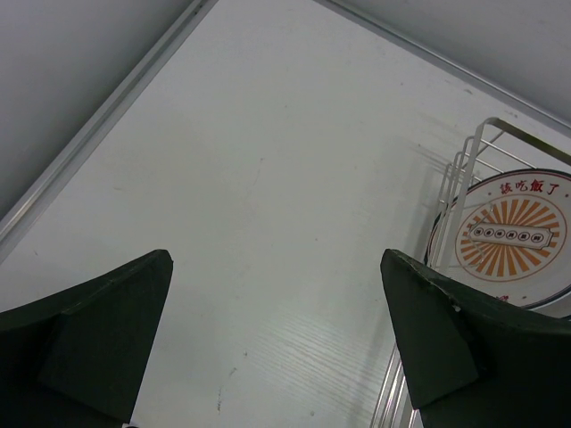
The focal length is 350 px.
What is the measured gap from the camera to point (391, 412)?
0.370 m

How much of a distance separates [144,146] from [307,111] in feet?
0.719

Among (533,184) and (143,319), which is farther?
(533,184)

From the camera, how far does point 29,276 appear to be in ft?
1.153

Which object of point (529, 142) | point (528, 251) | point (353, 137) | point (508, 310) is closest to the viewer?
point (508, 310)

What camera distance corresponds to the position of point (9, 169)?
430mm

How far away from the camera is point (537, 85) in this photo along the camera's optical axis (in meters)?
0.584

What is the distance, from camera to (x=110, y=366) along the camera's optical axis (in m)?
0.100

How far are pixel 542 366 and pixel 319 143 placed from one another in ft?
1.422

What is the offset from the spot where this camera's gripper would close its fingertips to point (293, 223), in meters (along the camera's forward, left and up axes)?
(0.274, -0.012, 0.011)

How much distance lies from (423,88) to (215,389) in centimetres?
50.9

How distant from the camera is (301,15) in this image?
54.4 cm

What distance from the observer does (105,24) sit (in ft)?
1.507

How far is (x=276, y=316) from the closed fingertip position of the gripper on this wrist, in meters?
0.251

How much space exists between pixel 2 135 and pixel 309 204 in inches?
14.62

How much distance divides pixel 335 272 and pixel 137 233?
22.9cm

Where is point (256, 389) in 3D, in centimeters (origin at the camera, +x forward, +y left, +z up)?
(35.6, 3.2, -17.5)

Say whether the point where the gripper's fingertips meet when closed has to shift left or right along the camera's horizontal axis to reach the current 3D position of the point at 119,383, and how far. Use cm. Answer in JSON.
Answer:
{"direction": "left", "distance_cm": 4.5}

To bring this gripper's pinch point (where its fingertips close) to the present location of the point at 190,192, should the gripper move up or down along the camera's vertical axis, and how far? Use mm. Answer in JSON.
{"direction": "up", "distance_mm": 48}

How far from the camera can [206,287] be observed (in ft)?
1.246

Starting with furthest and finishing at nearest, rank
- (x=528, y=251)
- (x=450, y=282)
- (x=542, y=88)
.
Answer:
(x=542, y=88), (x=528, y=251), (x=450, y=282)

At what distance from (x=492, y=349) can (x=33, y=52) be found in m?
0.507

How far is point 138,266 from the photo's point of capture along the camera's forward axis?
121 mm

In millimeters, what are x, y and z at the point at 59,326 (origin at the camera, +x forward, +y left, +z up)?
(78, 52, -24)

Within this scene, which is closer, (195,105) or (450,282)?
(450,282)

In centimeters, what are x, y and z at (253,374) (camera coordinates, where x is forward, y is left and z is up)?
(36.0, 3.5, -16.2)

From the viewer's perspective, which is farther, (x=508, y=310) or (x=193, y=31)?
(x=193, y=31)
